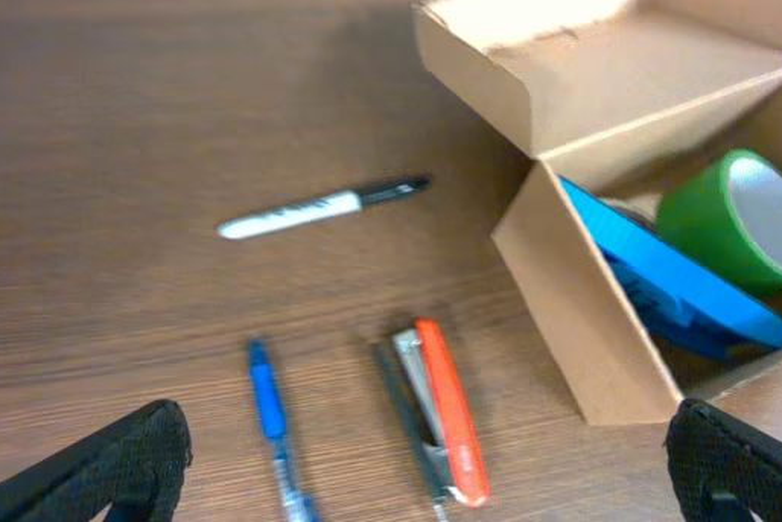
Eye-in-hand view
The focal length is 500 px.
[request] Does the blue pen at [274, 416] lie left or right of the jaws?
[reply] Left
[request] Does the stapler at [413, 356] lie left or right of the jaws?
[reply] Left
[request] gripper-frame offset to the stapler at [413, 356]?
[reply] 1.1 cm to the left, then 11.1 cm down, then 16.0 cm forward
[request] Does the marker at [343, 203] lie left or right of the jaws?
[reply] Left
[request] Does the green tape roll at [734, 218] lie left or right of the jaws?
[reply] Right
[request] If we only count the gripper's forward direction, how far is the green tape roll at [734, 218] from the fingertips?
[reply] 18.5 cm
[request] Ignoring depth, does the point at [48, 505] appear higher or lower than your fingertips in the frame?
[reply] Lower
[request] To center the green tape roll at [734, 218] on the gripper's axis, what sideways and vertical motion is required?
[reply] 16.9 cm to the right, then 3.4 cm down
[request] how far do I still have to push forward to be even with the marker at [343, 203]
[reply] 23.2 cm
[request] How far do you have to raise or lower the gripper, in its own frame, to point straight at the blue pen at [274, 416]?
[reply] 13.1 cm down
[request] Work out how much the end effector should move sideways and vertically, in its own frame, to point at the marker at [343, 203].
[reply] 5.9 cm to the left, then 4.3 cm down
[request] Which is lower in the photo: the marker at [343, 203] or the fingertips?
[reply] The fingertips
